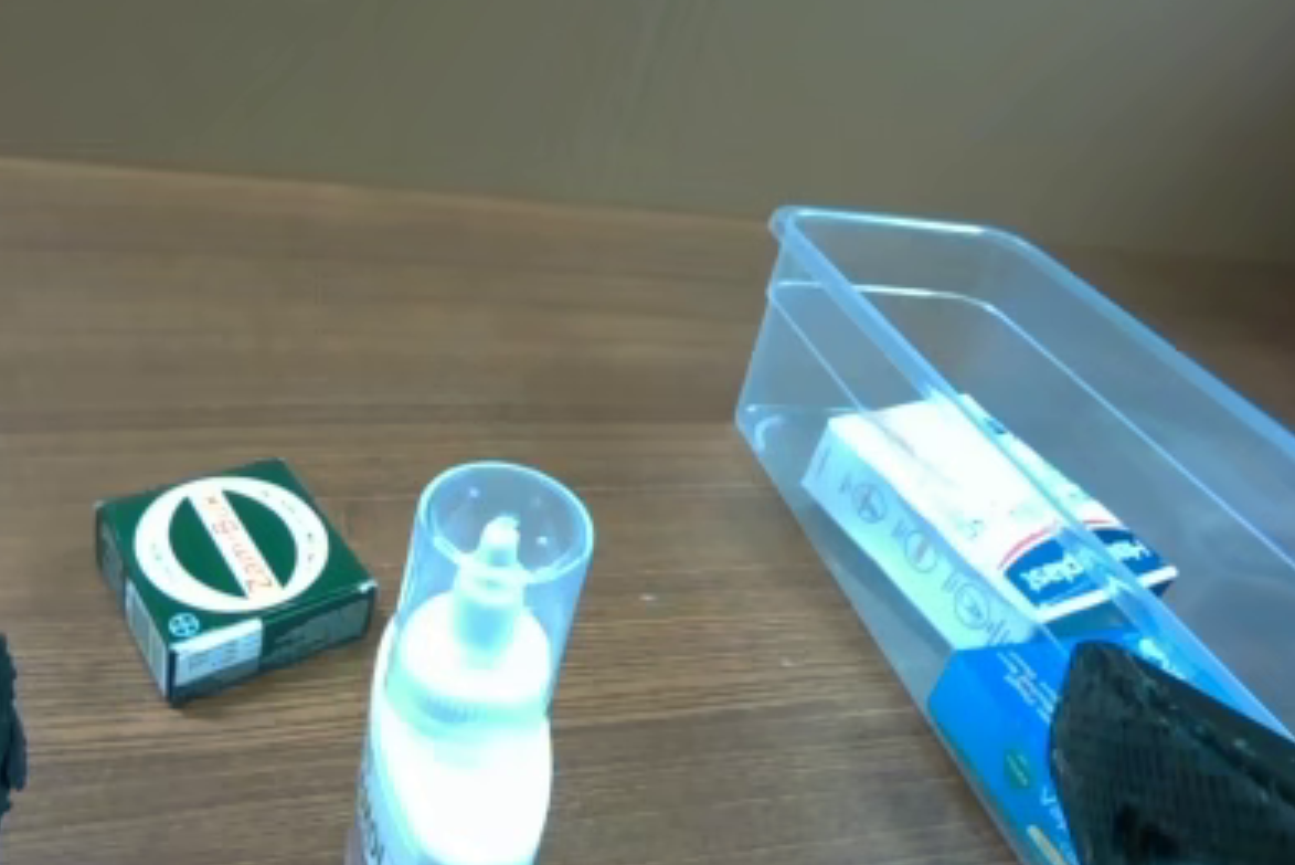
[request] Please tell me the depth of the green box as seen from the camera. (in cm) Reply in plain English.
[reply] It's 31.2 cm away.
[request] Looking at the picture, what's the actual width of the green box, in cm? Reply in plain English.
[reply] Around 6.4 cm across.
